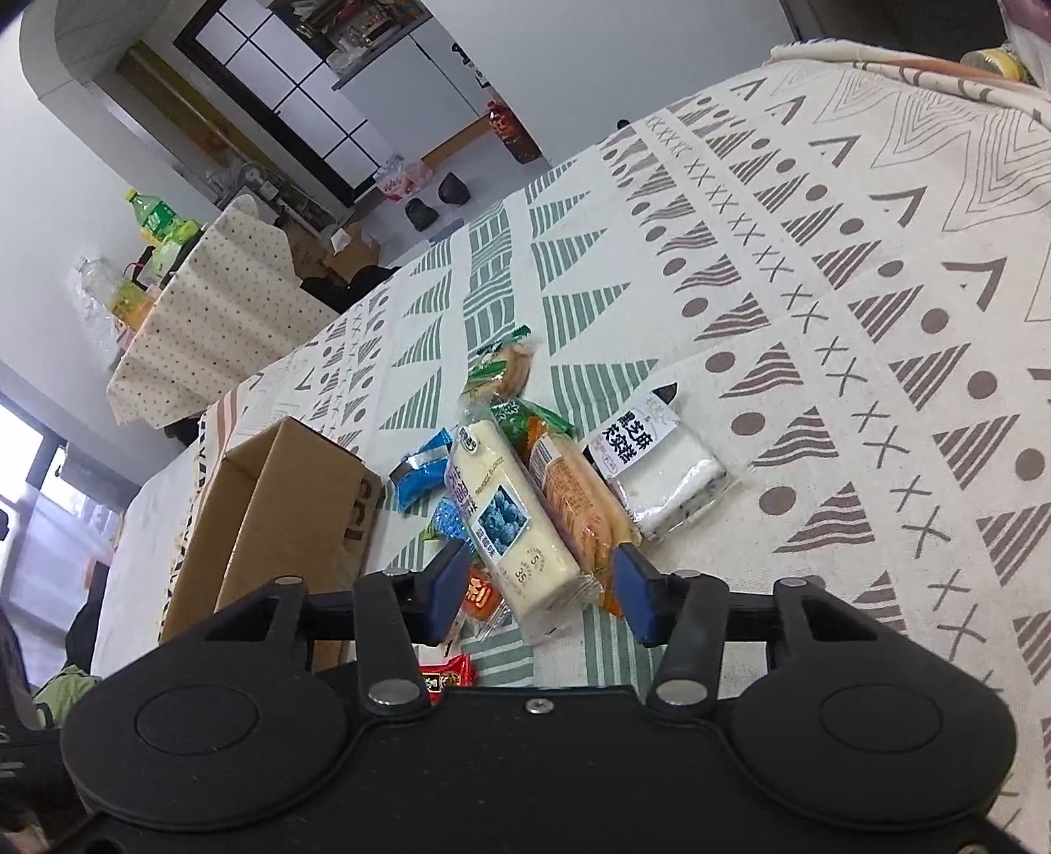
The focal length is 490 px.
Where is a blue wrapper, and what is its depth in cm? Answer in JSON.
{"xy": [421, 470], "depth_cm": 33.2}
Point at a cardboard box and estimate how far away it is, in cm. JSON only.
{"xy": [290, 505], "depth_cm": 29.7}
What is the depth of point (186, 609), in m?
0.323
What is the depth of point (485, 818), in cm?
3.7
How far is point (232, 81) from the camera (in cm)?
208.1
